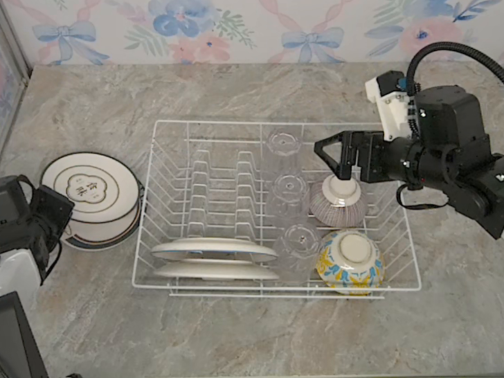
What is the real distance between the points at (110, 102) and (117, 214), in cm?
33.8
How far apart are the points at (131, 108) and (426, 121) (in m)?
0.732
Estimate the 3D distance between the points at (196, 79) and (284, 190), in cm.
42.0
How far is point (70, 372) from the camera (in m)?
0.818
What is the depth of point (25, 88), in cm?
123.6
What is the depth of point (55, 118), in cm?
114.1
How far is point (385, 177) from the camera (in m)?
0.685
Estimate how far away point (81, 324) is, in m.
0.866
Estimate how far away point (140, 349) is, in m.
0.841
